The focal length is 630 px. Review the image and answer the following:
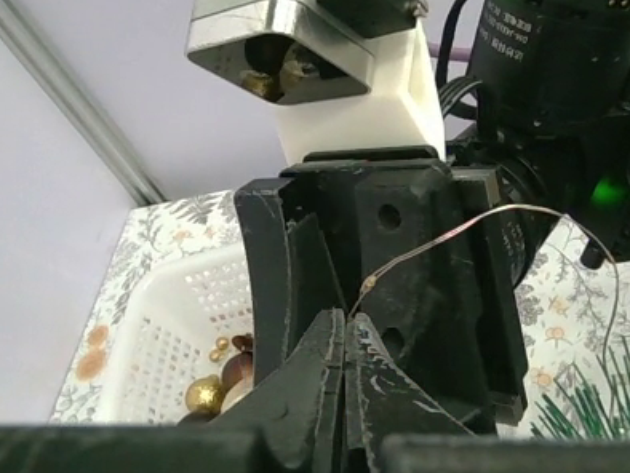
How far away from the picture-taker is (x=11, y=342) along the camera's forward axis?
671 millimetres

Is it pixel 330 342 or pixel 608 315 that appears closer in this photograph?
pixel 330 342

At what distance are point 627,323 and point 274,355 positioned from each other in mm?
432

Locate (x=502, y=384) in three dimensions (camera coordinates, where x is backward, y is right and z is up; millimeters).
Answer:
(-196, 60, -47)

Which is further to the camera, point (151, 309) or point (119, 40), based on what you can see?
point (119, 40)

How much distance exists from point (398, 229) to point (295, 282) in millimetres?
40

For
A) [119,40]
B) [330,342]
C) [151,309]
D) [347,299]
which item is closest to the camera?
[330,342]

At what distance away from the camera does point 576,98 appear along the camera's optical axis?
0.682 feet

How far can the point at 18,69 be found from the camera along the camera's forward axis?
744 millimetres

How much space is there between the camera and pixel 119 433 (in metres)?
0.04

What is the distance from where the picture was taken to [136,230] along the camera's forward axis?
86.7 cm

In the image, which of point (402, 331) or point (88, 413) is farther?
point (88, 413)

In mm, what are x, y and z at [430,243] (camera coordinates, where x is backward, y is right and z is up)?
(-164, 31, -2)

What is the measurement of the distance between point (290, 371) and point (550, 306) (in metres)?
0.51

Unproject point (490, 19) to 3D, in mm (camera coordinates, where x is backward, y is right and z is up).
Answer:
(-212, 60, 74)

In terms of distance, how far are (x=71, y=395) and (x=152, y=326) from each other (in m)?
0.18

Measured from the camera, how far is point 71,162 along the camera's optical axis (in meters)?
0.80

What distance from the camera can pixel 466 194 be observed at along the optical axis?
170 mm

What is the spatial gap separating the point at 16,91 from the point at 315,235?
660 mm

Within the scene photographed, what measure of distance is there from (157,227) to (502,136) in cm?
68.9

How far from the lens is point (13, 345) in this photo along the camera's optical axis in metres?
0.67

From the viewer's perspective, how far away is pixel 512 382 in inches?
7.63

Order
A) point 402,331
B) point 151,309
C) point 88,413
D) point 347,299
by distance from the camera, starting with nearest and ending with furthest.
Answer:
1. point 402,331
2. point 347,299
3. point 151,309
4. point 88,413
